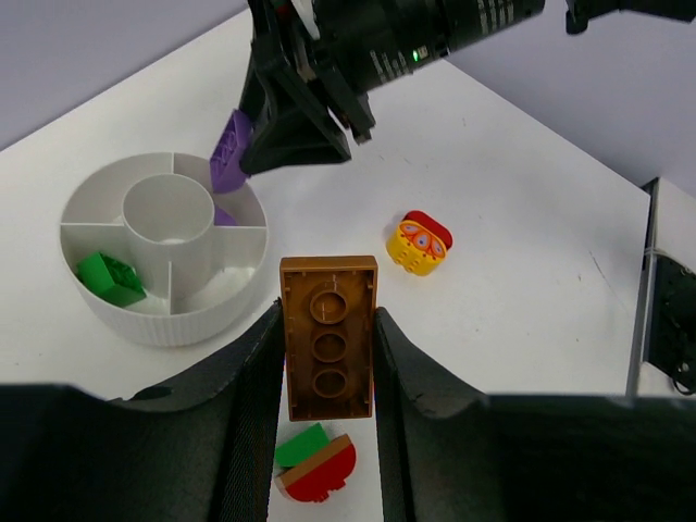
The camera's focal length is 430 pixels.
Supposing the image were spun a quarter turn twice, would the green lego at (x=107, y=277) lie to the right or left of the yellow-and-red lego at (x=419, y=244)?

right

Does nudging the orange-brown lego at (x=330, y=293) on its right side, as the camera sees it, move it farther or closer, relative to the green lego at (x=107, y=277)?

closer

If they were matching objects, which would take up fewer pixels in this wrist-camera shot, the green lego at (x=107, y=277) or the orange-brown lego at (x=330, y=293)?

the green lego

